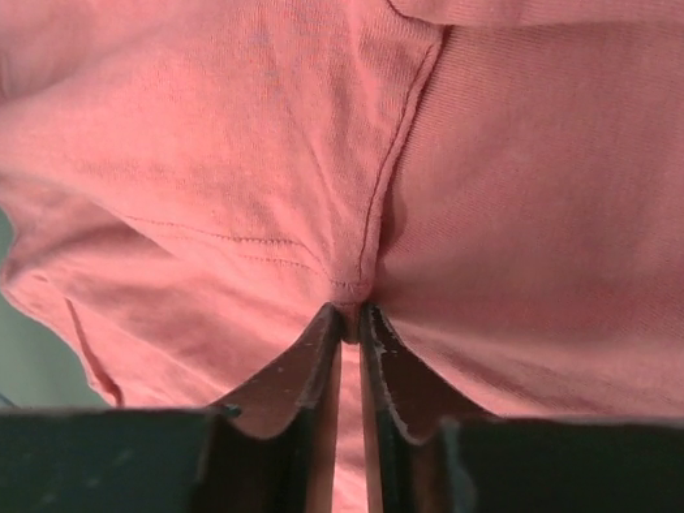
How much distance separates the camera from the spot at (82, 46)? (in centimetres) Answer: 17.9 centimetres.
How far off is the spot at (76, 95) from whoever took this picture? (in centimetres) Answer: 16.0 centimetres.
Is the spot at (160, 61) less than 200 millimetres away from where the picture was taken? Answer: Yes.
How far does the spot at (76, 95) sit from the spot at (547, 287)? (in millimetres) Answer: 149 millimetres.
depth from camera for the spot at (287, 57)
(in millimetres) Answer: 125 millimetres.
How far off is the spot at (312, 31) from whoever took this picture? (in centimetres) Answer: 11.9 centimetres.
